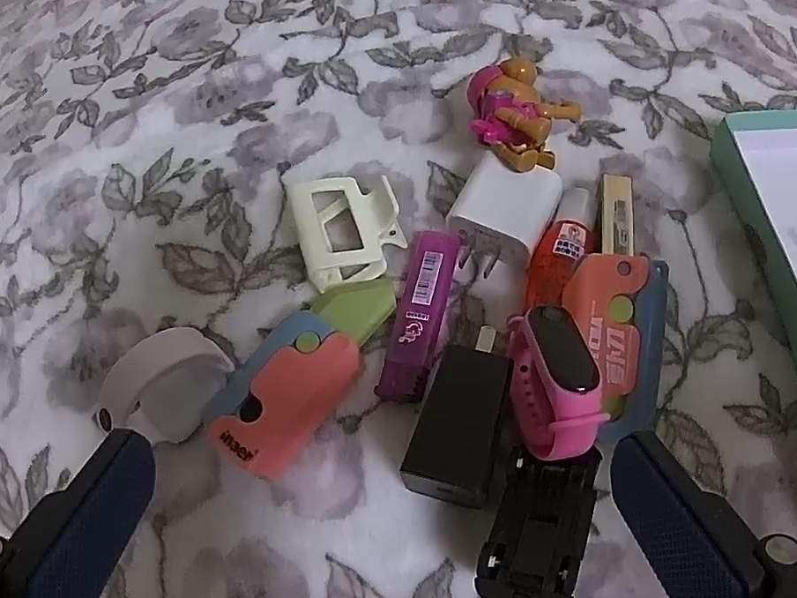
**Question:** A mislabeled point sits on the pink watch although it was supposed to mark the purple tube. Is the mistake an offset to the left or right?
**Answer:** right

**Question:** If the purple tube were nudged slightly to the right from the camera's view, would the purple tube and the pink watch end up closer together or further apart?
**Answer:** closer together

